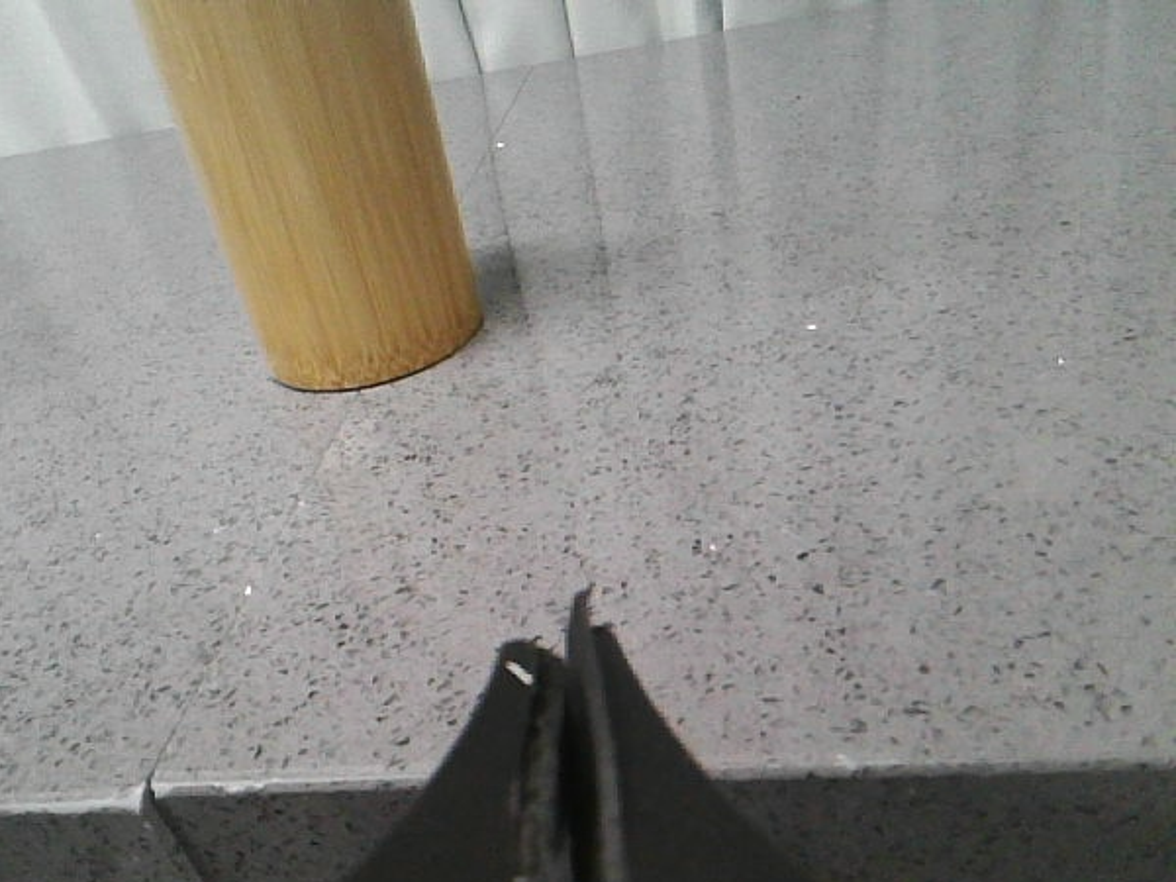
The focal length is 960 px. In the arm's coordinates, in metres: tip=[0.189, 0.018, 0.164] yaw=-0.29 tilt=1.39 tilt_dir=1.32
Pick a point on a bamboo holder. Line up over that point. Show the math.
Bamboo holder: at (302, 97)
Where the gripper would land: below the picture
Error right in the picture ≈ -0.064 m
Error up in the picture ≈ 0.202 m
Picture right, in the arm's axes = (cos(yaw), sin(yaw)) = (cos(-0.29), sin(-0.29)) = (0.958, -0.286)
Picture up, in the arm's axes = (-sin(yaw), cos(yaw)) = (0.286, 0.958)
Move = error right * picture right + error up * picture up = -0.064 * (0.958, -0.286) + 0.202 * (0.286, 0.958) = (-0.004, 0.212) m
Target = tip + move = (0.189, 0.018) + (-0.004, 0.212) = (0.185, 0.230) m
Length of the move = sqrt((-0.004)^2 + 0.212^2) = 0.212 m
Lined up already (within 0.02 m)? 0.212 >= 0.02, so no
